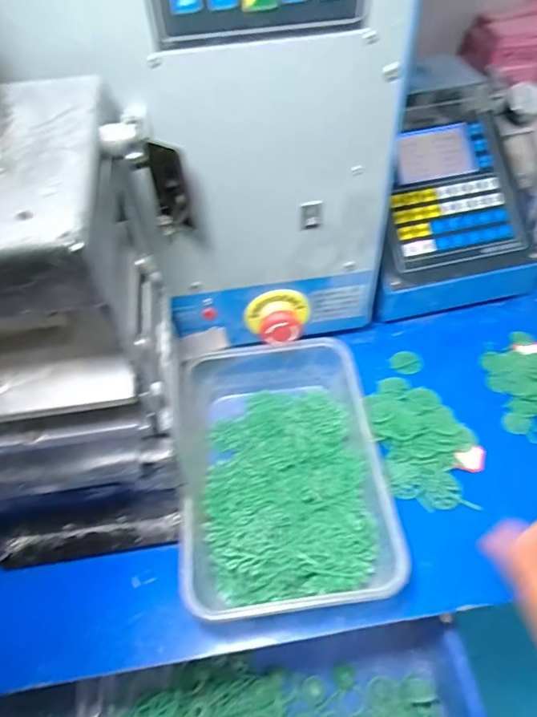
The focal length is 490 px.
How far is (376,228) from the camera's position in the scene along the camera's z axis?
15.33 inches

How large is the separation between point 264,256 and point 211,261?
1.74 inches

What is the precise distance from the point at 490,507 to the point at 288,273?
0.25 metres

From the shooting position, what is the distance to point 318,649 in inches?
17.65

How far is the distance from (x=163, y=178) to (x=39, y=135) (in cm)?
15.6

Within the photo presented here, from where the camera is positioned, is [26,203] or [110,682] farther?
[110,682]

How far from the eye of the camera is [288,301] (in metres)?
0.44

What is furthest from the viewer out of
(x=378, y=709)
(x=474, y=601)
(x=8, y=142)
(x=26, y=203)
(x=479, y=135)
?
(x=479, y=135)

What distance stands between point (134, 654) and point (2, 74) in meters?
0.36

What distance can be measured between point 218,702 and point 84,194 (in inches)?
16.67

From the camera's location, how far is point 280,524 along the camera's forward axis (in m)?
0.36

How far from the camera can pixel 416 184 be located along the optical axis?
48.7 centimetres

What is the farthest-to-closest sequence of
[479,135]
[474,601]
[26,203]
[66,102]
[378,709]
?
[479,135]
[378,709]
[474,601]
[66,102]
[26,203]

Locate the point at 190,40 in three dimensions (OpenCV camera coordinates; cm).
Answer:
(-4.4, -18.0, 27.8)

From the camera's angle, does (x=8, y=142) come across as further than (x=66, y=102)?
No

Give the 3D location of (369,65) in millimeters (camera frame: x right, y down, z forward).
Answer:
(62, -180, 302)

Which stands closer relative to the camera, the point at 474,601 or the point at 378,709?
the point at 474,601

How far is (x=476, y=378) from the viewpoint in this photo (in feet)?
1.49

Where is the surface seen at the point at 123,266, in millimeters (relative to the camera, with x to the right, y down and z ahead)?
(-86, -54, 291)

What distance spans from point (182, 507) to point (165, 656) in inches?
3.89

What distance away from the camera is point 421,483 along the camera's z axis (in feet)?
1.28

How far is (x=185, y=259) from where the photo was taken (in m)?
0.40

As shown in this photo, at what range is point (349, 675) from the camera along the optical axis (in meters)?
0.44
